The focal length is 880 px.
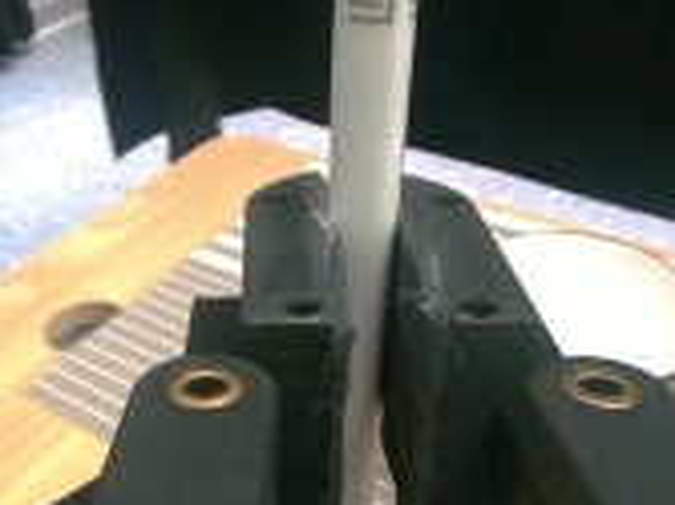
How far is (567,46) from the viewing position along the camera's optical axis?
1376mm

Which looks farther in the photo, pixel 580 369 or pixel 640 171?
pixel 640 171

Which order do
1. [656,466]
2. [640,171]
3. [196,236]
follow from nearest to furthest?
[656,466] < [196,236] < [640,171]

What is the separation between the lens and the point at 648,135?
4.518ft

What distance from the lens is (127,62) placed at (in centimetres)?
155.8

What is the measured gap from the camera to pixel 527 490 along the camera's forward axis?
7.7 centimetres

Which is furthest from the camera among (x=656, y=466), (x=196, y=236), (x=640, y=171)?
(x=640, y=171)

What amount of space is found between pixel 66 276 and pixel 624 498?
53.7 cm

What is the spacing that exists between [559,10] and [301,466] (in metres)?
1.37

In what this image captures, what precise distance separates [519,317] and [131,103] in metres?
1.60

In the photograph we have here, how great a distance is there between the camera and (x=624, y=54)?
52.59 inches

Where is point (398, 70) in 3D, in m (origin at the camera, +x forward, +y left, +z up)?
(0.087, -0.006, 0.018)

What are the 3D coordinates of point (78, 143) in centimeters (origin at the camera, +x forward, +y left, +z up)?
(206.2, 62.2, 26.2)

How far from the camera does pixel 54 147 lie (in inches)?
80.78

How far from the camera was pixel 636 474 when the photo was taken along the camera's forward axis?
65 millimetres

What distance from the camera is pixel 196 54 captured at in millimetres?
1586

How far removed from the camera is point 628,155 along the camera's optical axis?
141.0cm

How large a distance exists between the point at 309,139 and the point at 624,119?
0.60 m

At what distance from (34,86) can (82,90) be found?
0.478ft

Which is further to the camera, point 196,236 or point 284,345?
point 196,236

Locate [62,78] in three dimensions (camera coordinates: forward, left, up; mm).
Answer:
(2377, 765, 483)

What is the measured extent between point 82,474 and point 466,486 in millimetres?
377
